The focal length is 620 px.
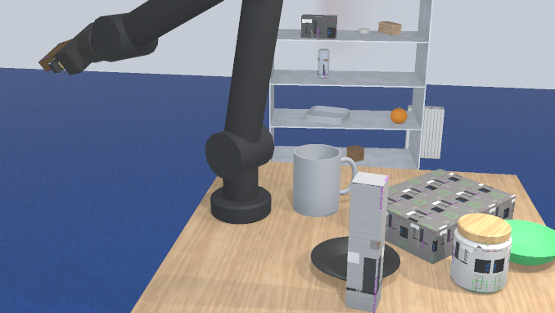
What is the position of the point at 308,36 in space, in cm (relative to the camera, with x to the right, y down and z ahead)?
(13.9, -54.3, 280.0)

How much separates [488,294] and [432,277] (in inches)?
3.39

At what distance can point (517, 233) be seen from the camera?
3.488 ft

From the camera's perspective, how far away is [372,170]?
4.543 feet

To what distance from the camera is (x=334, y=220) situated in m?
1.147

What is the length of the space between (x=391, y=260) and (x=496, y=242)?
0.169m

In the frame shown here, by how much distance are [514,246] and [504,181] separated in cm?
30.9

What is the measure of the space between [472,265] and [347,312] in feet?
0.648

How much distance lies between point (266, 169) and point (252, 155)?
0.291 meters

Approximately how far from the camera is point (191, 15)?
1.094 metres

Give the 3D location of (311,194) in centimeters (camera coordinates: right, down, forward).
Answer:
(6.3, 7.0, 114.4)

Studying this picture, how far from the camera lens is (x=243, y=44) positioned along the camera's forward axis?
1.022m

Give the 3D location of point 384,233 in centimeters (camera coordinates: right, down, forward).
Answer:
(14.8, 10.7, 86.0)

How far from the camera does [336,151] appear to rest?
3.873ft

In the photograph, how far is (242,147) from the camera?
1081 millimetres

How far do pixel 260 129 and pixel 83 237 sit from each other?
1873 millimetres

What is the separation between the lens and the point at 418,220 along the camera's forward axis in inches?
39.71

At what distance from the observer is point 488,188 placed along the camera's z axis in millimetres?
1134
